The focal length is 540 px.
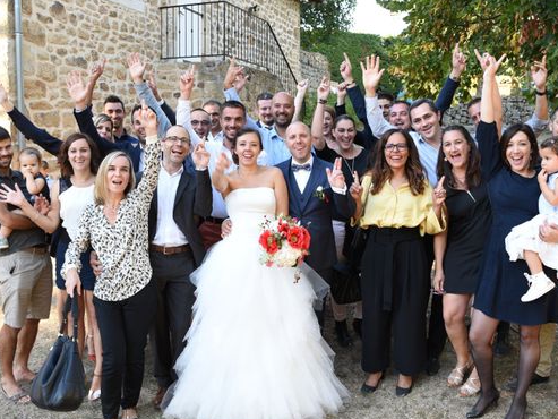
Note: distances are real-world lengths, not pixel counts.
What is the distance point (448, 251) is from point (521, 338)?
2.61 feet

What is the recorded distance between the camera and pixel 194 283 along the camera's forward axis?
3858 mm

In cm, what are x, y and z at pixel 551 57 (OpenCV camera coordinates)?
(266, -149, 521)

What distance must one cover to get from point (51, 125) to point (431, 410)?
6904 millimetres

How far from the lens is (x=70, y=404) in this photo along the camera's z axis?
332cm

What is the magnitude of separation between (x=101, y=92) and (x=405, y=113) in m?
6.36

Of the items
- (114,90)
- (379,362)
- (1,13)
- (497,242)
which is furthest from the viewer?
(114,90)

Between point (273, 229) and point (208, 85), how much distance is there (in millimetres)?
7645

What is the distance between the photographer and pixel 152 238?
3.94m

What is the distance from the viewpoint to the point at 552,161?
328 centimetres

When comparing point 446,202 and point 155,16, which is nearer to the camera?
point 446,202

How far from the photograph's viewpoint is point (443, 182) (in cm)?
393

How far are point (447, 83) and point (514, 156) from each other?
1.79 meters

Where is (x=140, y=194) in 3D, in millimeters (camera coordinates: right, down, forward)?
(-933, -103, 3723)

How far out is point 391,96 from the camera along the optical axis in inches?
230

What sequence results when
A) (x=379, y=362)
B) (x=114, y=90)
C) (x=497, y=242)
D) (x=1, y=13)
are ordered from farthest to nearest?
(x=114, y=90) > (x=1, y=13) > (x=379, y=362) > (x=497, y=242)

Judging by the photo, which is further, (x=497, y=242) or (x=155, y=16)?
(x=155, y=16)

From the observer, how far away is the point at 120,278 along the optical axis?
11.7ft

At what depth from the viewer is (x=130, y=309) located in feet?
11.8

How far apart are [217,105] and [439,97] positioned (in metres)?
2.17

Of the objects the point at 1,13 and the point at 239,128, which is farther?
the point at 1,13

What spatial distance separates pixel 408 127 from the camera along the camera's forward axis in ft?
16.6

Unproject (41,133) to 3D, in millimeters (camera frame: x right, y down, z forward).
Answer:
(-2112, -679, 4939)
